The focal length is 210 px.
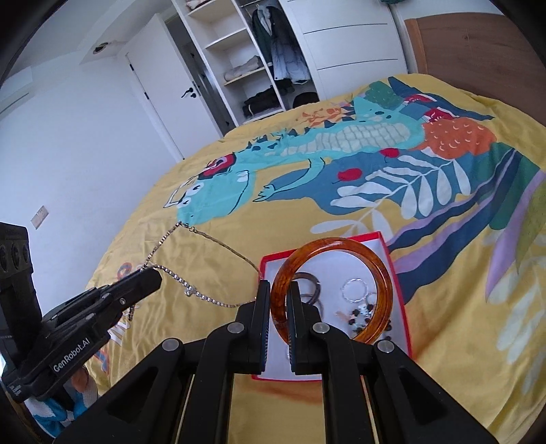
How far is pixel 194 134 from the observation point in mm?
1915

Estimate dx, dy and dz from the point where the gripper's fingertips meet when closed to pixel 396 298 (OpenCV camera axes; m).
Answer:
(0.159, 0.051, 0.112)

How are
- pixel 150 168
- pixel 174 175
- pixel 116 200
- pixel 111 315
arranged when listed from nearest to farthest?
pixel 111 315, pixel 174 175, pixel 116 200, pixel 150 168

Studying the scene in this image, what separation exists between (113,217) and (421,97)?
2.285m

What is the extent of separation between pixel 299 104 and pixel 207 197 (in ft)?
4.754

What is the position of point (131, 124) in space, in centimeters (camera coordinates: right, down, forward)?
(-160.5, -119.9, 167.1)

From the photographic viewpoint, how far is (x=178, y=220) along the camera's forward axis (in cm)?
66.3

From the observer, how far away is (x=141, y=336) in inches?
14.52

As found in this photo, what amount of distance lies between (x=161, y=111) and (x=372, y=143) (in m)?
2.315

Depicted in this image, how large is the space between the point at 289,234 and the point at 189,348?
0.366 m

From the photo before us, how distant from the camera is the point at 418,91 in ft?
1.822

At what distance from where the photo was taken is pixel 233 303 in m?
0.365

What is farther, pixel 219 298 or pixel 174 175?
pixel 174 175

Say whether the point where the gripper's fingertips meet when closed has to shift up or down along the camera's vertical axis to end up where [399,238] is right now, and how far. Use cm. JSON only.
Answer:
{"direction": "up", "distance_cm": 2.8}

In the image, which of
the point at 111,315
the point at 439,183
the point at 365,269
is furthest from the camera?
the point at 439,183

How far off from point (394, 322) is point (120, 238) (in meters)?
1.131

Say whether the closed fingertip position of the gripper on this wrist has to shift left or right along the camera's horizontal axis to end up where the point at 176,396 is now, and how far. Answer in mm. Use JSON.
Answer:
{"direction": "left", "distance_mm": 32}

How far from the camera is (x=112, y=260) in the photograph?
27.76 inches

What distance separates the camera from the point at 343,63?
1.042 metres

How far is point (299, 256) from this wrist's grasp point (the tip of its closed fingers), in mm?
27

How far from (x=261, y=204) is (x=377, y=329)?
0.457 m

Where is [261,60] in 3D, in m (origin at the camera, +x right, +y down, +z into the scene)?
(-0.128, -1.327, 1.215)

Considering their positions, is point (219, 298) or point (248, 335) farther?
point (219, 298)

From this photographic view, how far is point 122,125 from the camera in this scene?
155.0 centimetres

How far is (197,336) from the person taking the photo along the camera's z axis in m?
0.336

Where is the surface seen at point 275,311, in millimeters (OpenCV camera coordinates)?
(-1, 42, 109)

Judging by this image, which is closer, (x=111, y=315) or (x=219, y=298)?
(x=111, y=315)
